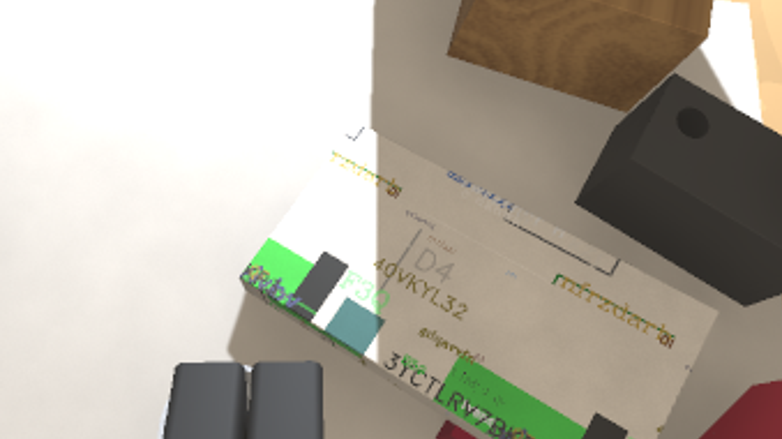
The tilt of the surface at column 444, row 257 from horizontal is 14°.
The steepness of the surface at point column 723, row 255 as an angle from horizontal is 90°.
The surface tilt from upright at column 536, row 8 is 0°.
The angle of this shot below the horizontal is 69°.
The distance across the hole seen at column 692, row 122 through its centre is 0.6 inches.
